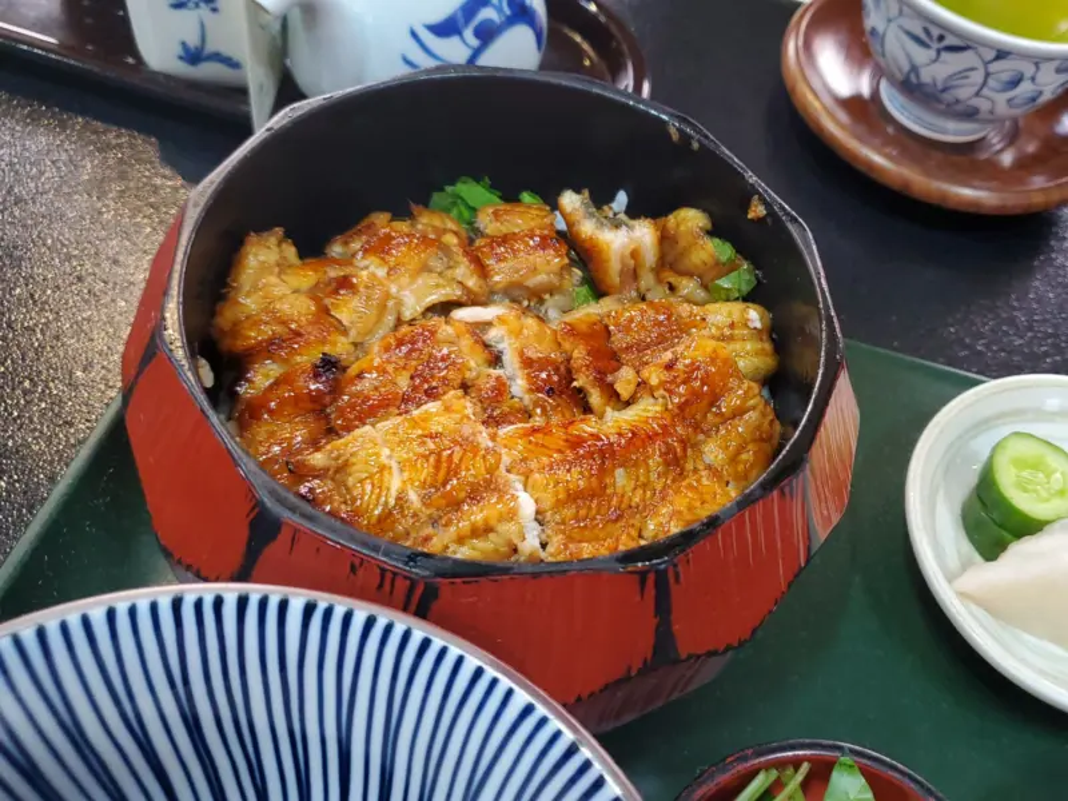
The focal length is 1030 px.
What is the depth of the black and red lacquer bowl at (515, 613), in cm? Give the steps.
Edge pixels: (121, 397), (857, 397)
True size ~ 17.2 cm
Size in pixels = 857 - 121 = 736 px
Distance from the camera = focal length * true size / size in pixels = 1030 * 17.2 / 736 = 24.1 cm
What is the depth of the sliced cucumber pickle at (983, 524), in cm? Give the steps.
Edge pixels: (963, 502), (1004, 551)
True size ~ 1.9 cm
Size in pixels = sqrt((1004 - 963)**2 + (551 - 502)**2) = 64 px
Distance from the camera = focal length * true size / size in pixels = 1030 * 1.9 / 64 = 30.6 cm
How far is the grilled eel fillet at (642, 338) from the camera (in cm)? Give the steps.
Edge pixels: (570, 364), (771, 325)
True size ~ 5.5 cm
Size in pixels = sqrt((771 - 570)**2 + (364 - 325)**2) = 205 px
Distance from the camera = focal length * true size / size in pixels = 1030 * 5.5 / 205 = 27.6 cm
